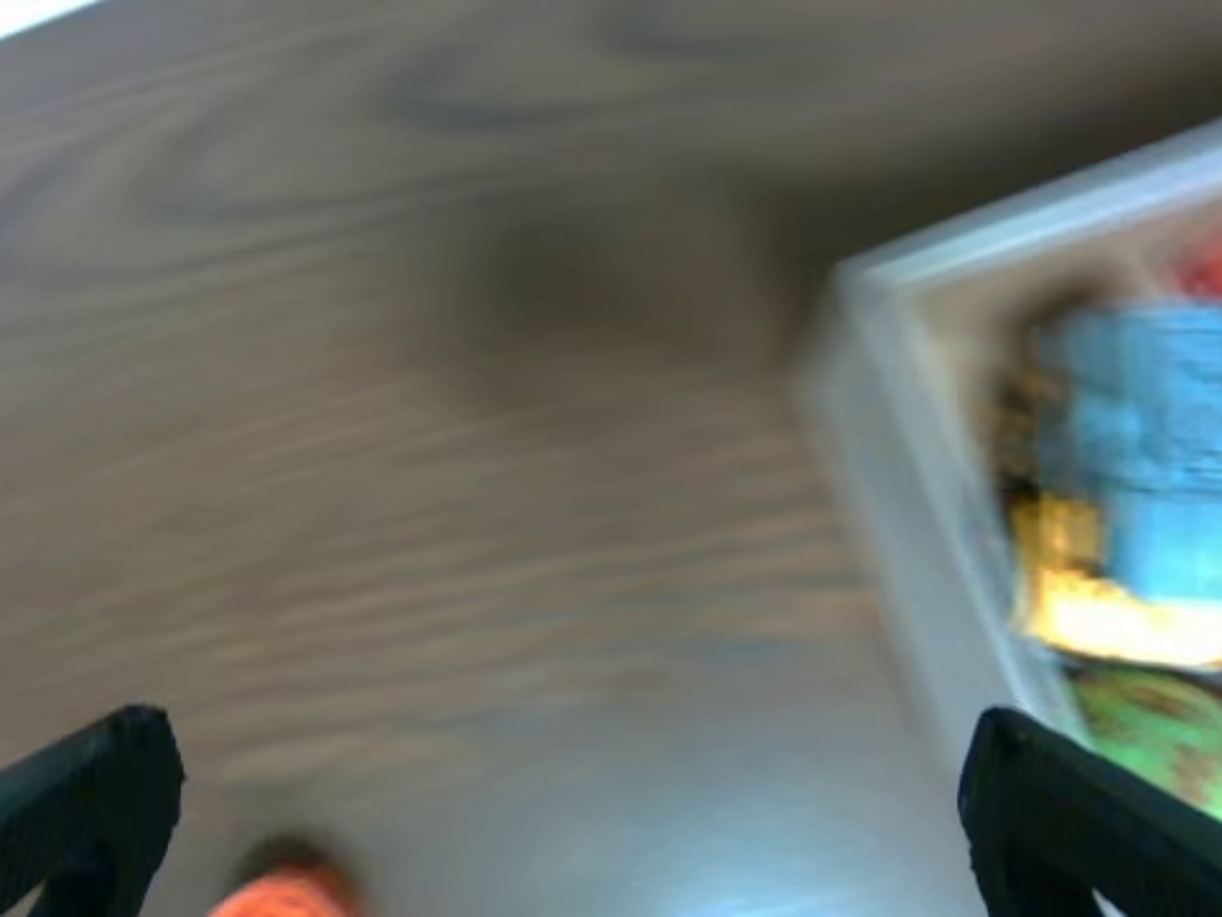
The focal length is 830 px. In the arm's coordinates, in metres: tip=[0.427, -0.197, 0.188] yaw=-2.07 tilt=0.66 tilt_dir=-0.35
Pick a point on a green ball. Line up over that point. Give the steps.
Green ball: at (1164, 727)
Spot straight below the gripper: (617, 670)
Gap right in the image ~ 0.142 m
Gap up in the image ~ -0.009 m
Image right, in the arm's axes = (cos(yaw), sin(yaw)) = (cos(-2.07), sin(-2.07)) = (-0.479, -0.878)
Image up, in the arm's axes = (-sin(yaw), cos(yaw)) = (0.878, -0.479)
Move = gap right * image right + gap up * image up = 0.142 * (-0.479, -0.878) + (-0.009) * (0.878, -0.479) = (-0.076, -0.120) m
Goal = tip + move = (0.427, -0.197) + (-0.076, -0.120) = (0.351, -0.317) m
Distance to move = sqrt((-0.076)**2 + (-0.120)**2) = 0.142 m
Already lined up (within 0.02 m)? 0.142 >= 0.02, so no
